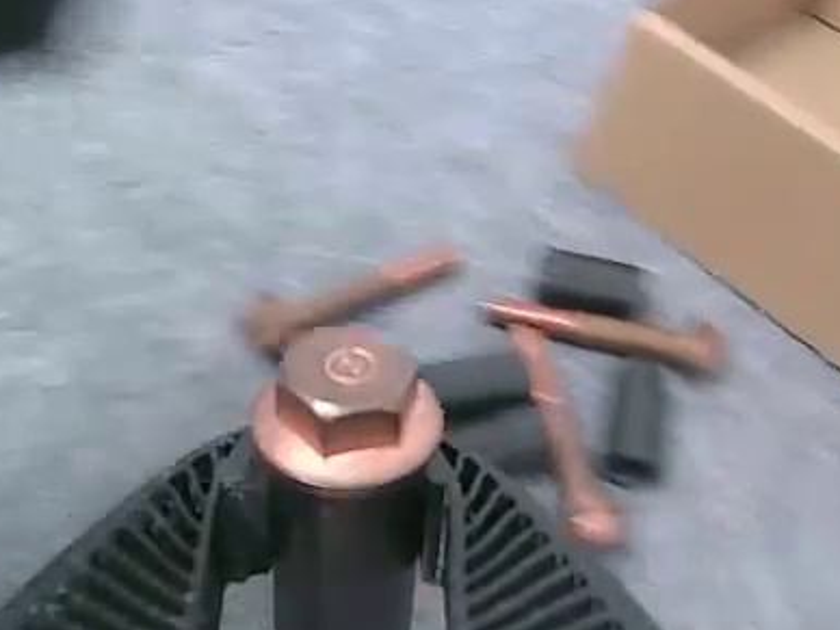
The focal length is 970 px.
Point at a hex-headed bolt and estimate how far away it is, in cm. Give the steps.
Position in the image: (347, 384)
Endpoints: (278, 391), (414, 391)
Apparent size = 414 - 278 = 136 px
Physical size: about 1.6 cm
Depth = focal length * physical size / apparent size = 970 * 1.6 / 136 = 11.4 cm
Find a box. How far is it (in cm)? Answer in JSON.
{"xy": [776, 167], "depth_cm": 29.0}
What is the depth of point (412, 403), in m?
0.117
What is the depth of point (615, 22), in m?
0.425
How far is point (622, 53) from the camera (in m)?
0.320
